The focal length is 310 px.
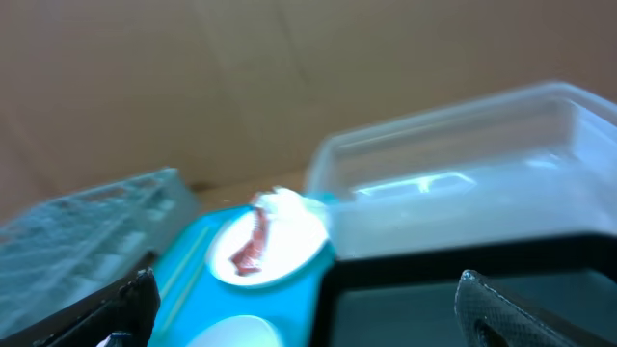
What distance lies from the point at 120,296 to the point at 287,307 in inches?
12.32

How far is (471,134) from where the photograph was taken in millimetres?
436

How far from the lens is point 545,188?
0.863 ft

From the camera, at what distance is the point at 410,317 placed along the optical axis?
0.296 m

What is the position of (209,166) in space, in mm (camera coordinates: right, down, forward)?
(-226, -14, 736)

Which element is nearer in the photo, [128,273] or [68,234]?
[128,273]

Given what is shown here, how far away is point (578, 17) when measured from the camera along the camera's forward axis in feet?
1.516

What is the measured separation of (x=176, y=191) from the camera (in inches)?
25.26

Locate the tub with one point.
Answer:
(463,183)

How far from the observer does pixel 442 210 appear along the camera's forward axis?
0.971 feet

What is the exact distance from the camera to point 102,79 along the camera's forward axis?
67.6 cm

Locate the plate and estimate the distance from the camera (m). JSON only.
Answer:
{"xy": [289, 241], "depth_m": 0.463}

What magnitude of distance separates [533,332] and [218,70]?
637 millimetres

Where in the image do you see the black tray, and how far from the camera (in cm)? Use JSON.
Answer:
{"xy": [415, 289], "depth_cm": 31.9}

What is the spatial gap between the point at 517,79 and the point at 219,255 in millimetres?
564

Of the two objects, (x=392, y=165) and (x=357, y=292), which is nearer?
(x=357, y=292)

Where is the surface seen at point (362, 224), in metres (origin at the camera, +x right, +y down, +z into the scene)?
(0.060, 0.054, 0.326)

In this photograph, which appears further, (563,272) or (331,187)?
(331,187)

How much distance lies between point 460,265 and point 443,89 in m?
0.358

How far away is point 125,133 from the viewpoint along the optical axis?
29.04 inches
